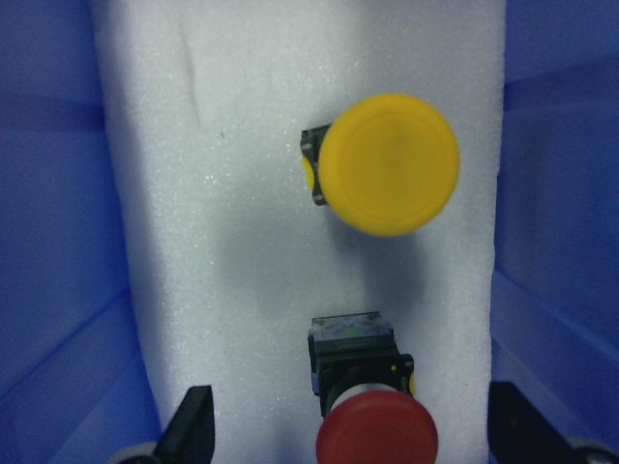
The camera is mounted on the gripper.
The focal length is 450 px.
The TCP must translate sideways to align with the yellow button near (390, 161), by 0.9 centimeters right.
